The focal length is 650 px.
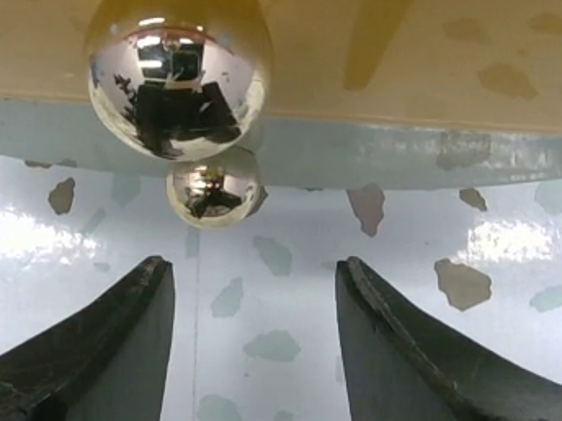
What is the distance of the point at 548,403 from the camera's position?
70mm

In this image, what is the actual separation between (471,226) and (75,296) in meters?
0.131

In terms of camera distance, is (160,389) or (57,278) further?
(57,278)

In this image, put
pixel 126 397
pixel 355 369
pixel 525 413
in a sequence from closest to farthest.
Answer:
pixel 525 413, pixel 126 397, pixel 355 369

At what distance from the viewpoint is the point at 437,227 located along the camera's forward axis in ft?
0.700

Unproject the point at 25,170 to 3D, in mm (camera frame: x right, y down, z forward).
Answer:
(-86, -13, 213)

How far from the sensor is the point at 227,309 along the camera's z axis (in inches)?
8.15

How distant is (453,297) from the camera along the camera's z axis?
210 mm

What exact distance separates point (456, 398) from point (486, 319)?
14.4cm

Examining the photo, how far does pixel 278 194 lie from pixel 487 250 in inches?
2.79

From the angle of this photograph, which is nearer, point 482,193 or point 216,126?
point 216,126

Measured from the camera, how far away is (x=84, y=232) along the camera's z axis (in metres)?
0.210

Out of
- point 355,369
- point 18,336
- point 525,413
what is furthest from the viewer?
point 18,336

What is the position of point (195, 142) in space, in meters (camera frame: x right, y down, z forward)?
(-0.011, -0.009, 0.083)

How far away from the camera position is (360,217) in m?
0.213

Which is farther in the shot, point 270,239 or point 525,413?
point 270,239

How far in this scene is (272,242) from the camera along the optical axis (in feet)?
0.692

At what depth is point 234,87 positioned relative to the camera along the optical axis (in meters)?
0.079

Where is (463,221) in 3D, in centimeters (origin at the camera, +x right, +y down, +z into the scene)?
(6.0, 0.3, 21.4)

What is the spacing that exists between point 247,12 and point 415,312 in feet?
0.197

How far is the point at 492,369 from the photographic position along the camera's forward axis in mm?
86

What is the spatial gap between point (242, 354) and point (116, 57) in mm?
144

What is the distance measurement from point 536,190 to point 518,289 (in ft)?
0.111
